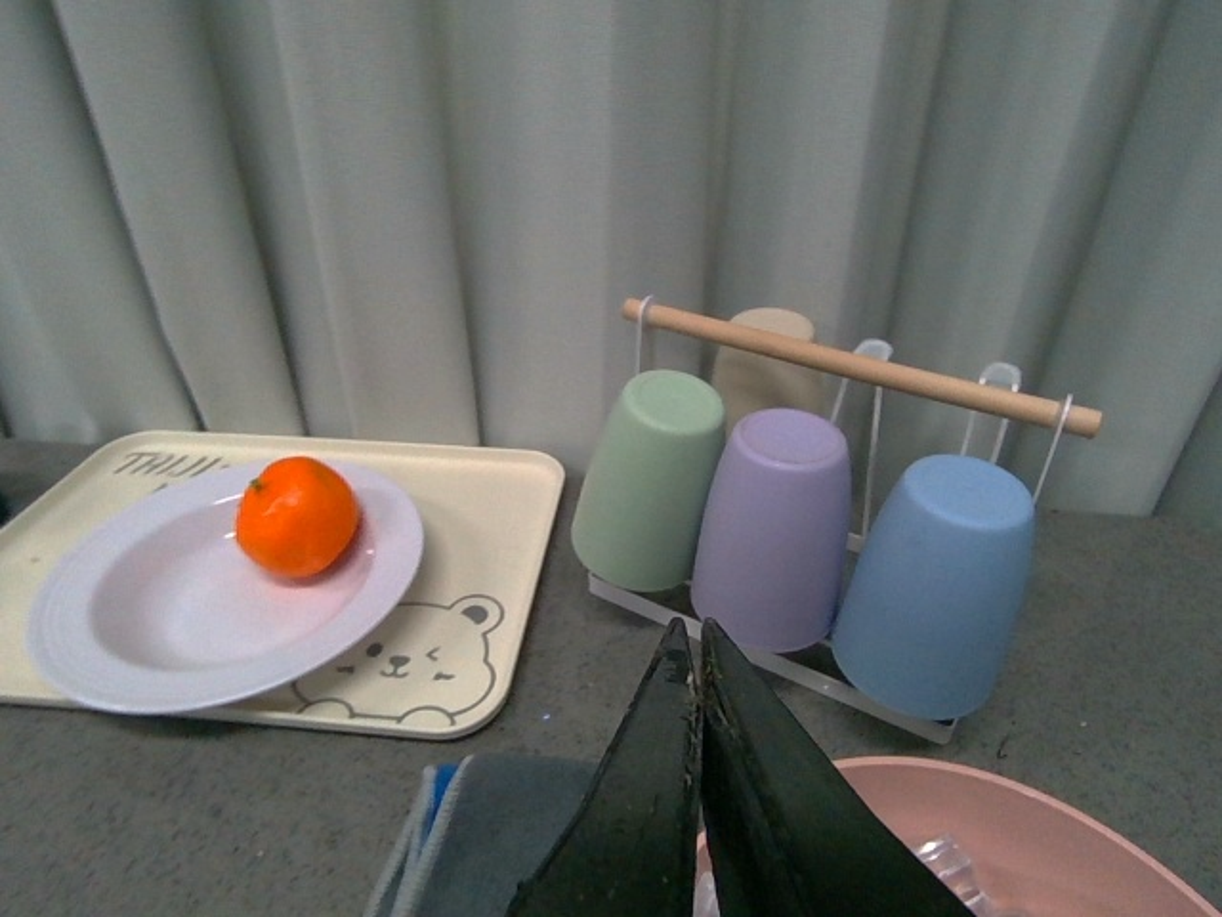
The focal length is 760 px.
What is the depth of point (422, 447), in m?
0.62
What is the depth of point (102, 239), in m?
0.53
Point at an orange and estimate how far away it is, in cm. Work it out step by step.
Location: (298, 511)
Endpoints: (254, 559), (338, 476)
Apparent size = √((338 - 254)² + (559 - 476)²) = 118 px
Actual size ≈ 7.1 cm
Distance = focal length · actual size / apparent size = 760 · 7.1 / 118 = 45.7 cm
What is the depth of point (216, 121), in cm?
48.6
